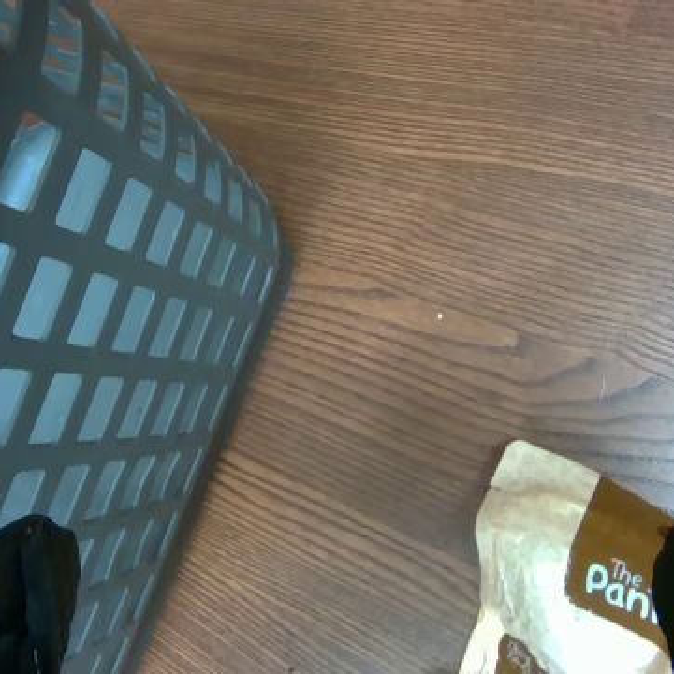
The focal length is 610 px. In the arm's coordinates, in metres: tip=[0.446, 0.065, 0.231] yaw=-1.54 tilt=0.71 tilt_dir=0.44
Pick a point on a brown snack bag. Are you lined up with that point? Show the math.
Brown snack bag: pixel (568, 532)
Going straight down, the gripper lands at: (496, 485)
Offset right in the image ≈ 0.032 m
Offset up in the image ≈ -0.019 m
Image right, in the arm's axes = (cos(yaw), sin(yaw)) = (cos(-1.54), sin(-1.54)) = (0.031, -1.000)
Image up, in the arm's axes = (-sin(yaw), cos(yaw)) = (1.000, 0.031)
Move = offset right × image right + offset up × image up = 0.032 × (0.031, -1.000) + (-0.019) × (1.000, 0.031) = (-0.018, -0.033) m
New position = tip + move = (0.446, 0.065) + (-0.018, -0.033) = (0.428, 0.032) m
Distance to move = √((-0.018)² + (-0.033)²) = 0.038 m
Lined up (within 0.02 m)? 0.038 ≥ 0.02, so no
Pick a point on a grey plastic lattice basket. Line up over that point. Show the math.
Grey plastic lattice basket: pixel (27, 255)
Going straight down, the gripper lands at: (496, 485)
Offset right in the image ≈ -0.114 m
Offset up in the image ≈ 0.072 m
Image right, in the arm's axes = (cos(yaw), sin(yaw)) = (cos(-1.54), sin(-1.54)) = (0.031, -1.000)
Image up, in the arm's axes = (-sin(yaw), cos(yaw)) = (1.000, 0.031)
Move = offset right × image right + offset up × image up = -0.114 × (0.031, -1.000) + 0.072 × (1.000, 0.031) = (0.068, 0.116) m
New position = tip + move = (0.446, 0.065) + (0.068, 0.116) = (0.514, 0.181) m
Distance to move = √(0.068² + 0.116²) = 0.134 m
Lined up to begin with (within 0.02 m)? 0.134 ≥ 0.02, so no
